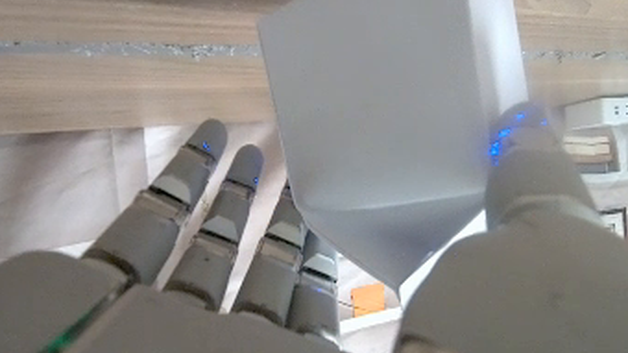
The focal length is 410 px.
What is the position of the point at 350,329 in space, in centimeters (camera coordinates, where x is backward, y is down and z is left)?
(-57.7, 20.5, -5.1)

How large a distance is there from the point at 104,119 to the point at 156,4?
26.2cm

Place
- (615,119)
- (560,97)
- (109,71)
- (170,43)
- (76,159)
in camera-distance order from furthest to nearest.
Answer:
(615,119) > (560,97) > (76,159) > (109,71) > (170,43)

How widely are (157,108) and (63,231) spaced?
0.183 m

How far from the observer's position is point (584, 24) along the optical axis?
1.074ft

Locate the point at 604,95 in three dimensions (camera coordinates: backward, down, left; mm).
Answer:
(-756, -129, -514)

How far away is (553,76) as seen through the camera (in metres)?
0.514

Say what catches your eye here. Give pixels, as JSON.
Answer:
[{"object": "carton", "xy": [398, 98]}]

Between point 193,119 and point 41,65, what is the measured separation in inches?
8.76

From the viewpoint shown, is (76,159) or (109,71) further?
(76,159)

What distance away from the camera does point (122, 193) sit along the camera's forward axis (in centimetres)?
48.3

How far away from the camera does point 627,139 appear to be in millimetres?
842

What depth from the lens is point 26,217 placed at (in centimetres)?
44.2

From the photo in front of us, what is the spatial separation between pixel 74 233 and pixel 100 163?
0.260 ft

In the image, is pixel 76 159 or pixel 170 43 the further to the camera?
pixel 76 159

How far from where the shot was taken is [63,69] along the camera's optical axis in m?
0.268

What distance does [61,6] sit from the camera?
0.630 ft

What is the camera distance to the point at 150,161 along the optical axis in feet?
1.628
